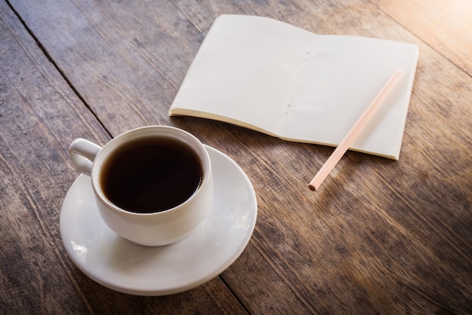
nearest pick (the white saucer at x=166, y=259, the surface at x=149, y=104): white saucer at x=166, y=259
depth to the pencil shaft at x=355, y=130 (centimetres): 63.8
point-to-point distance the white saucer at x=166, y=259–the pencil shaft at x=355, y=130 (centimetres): 20.9
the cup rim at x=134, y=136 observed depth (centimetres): 55.0
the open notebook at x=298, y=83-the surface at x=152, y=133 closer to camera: surface at x=152, y=133
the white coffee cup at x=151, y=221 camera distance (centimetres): 50.2
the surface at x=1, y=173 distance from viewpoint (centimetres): 62.4
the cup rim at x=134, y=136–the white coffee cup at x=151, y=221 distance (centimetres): 7.8
